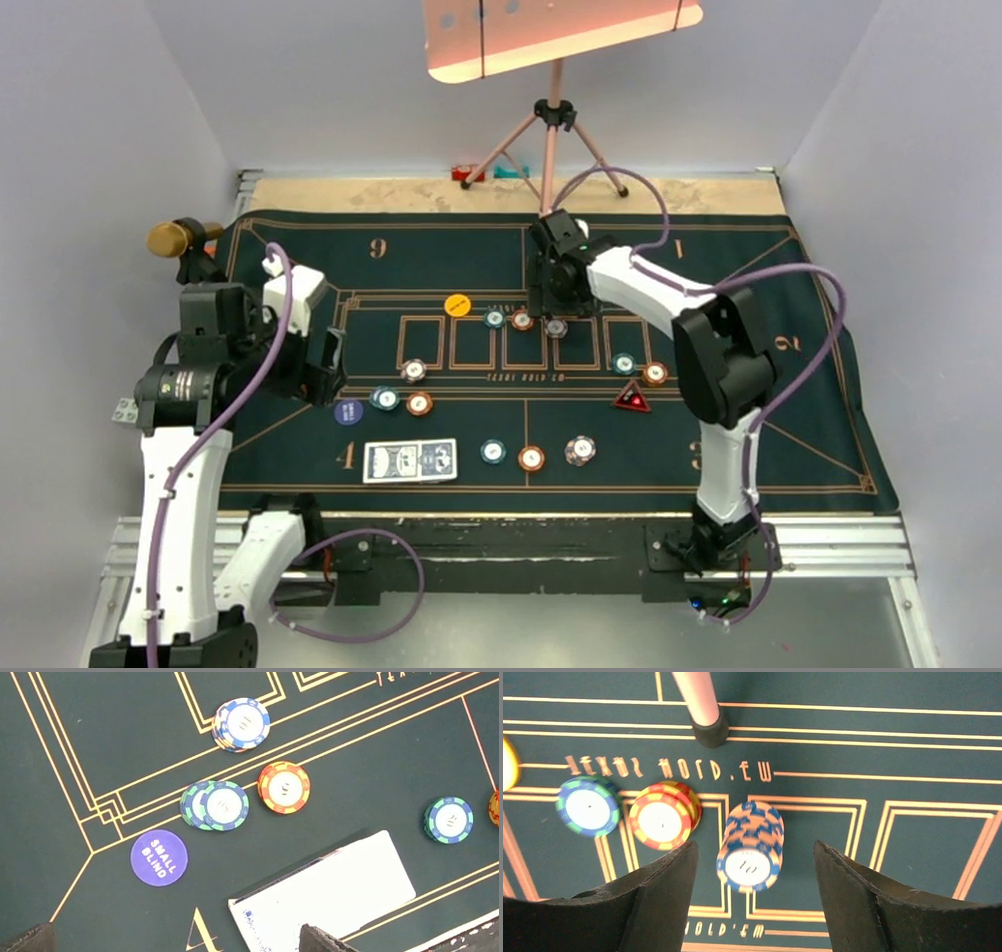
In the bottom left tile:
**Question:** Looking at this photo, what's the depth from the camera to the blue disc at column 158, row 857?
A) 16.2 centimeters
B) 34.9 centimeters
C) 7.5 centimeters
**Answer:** B

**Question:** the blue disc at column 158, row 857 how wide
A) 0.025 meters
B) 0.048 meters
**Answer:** B

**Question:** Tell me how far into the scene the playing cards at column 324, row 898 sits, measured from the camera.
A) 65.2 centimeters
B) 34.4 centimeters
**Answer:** B

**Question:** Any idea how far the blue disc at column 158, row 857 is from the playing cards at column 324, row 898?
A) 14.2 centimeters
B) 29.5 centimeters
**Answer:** A

